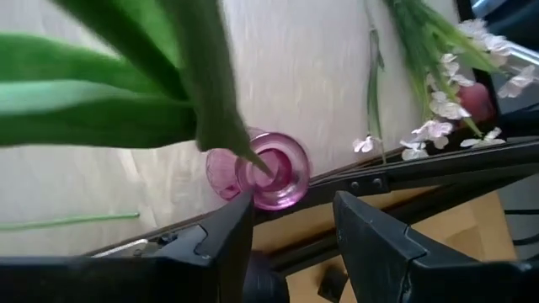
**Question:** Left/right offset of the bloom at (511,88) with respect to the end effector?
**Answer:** Approximately 23.8 centimetres to the right.

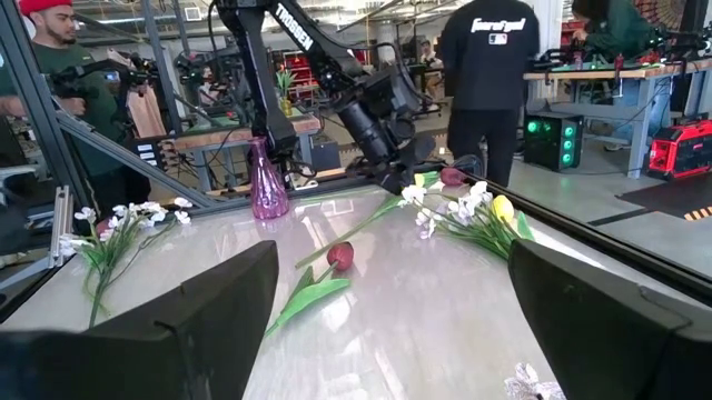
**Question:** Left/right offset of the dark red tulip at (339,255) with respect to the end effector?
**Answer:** Approximately 3.0 centimetres to the left.

